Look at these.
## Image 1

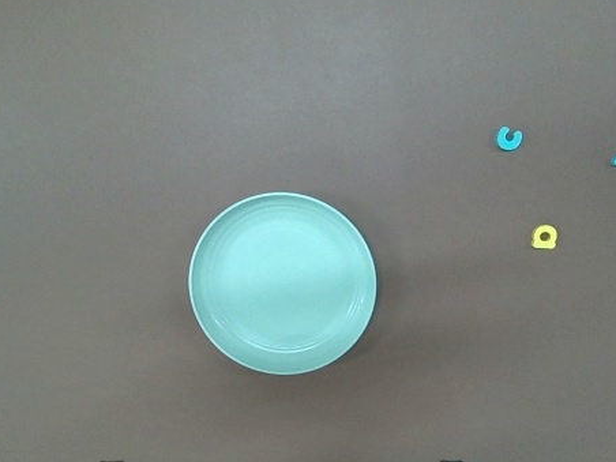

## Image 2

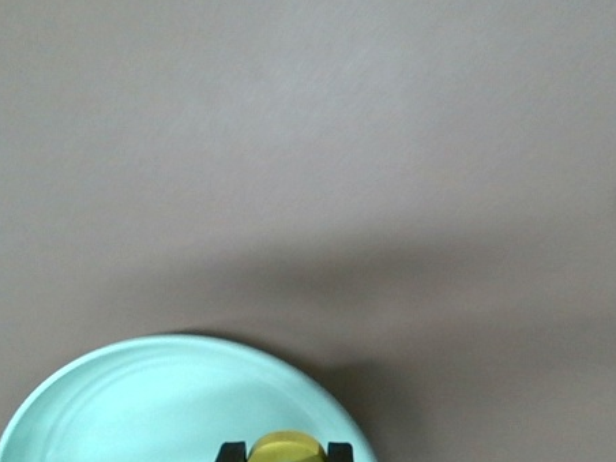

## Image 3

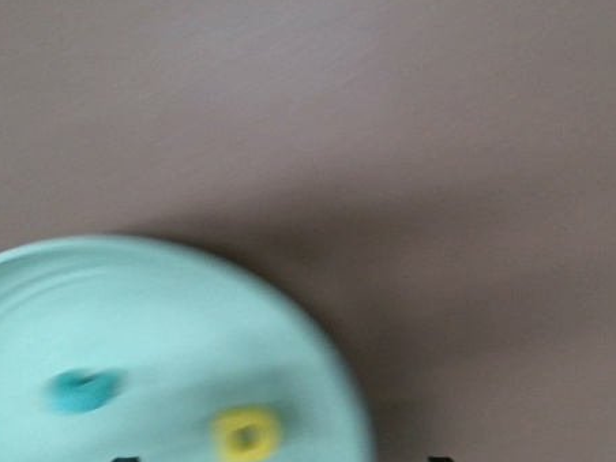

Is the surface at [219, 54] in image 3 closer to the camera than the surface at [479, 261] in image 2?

yes

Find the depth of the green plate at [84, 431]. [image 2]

approximately 10.6 inches

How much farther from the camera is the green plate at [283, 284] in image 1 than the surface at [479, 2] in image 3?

14.7 inches

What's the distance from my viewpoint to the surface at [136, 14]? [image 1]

approximately 21.7 inches

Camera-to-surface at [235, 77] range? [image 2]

approximately 10.0 inches

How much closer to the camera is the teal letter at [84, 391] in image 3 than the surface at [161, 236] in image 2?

1.9 inches

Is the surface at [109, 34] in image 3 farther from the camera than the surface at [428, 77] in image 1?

no

